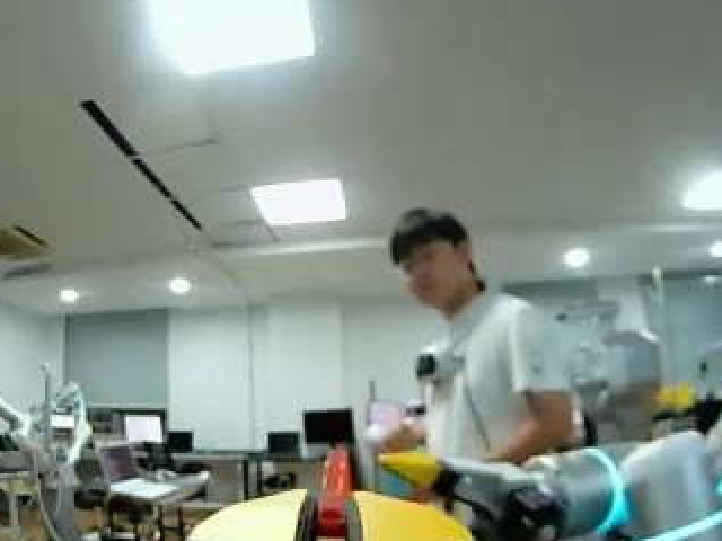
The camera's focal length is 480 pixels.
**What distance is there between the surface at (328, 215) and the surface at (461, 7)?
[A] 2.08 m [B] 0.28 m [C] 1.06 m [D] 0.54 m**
[A] 2.08 m

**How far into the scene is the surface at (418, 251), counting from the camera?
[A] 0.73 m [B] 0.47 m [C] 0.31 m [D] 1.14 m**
[D] 1.14 m

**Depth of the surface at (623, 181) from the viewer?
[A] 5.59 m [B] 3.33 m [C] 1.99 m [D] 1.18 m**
[B] 3.33 m

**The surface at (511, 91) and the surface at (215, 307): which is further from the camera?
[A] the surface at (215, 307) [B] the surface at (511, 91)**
[A] the surface at (215, 307)

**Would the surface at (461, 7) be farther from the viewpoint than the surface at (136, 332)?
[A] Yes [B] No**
[B] No

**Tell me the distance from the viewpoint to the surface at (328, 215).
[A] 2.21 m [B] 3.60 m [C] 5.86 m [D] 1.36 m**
[B] 3.60 m

